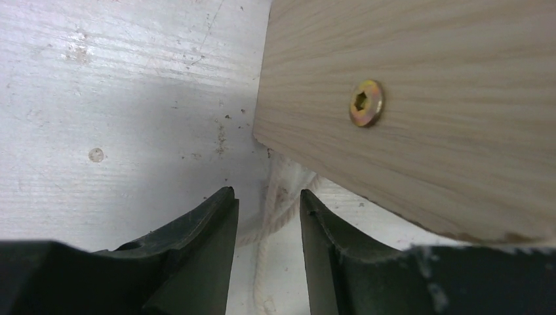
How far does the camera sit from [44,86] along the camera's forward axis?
125 mm

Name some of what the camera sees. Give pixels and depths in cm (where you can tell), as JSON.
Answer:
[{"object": "board", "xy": [419, 111], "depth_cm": 5.7}, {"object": "white cord", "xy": [271, 224]}]

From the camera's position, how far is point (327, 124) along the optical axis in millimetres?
89

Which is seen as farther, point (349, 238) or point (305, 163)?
point (305, 163)

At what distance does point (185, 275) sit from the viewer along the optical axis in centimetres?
6.9

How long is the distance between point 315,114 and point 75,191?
124 mm

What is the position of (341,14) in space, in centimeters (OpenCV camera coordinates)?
(2.0, -4.5, 8.7)

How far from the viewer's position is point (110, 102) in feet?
0.445

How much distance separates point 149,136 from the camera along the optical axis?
0.145 m

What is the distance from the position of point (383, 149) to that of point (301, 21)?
7.4cm

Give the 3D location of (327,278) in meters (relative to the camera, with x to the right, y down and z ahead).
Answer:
(0.012, 0.027, 0.064)

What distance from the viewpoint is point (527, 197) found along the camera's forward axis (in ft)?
0.128

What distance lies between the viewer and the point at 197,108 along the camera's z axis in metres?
0.150

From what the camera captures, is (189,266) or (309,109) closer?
(189,266)

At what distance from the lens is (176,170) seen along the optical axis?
154 millimetres

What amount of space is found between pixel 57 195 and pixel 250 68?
0.379ft

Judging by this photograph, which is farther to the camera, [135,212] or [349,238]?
[135,212]

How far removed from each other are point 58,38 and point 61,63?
0.034 ft
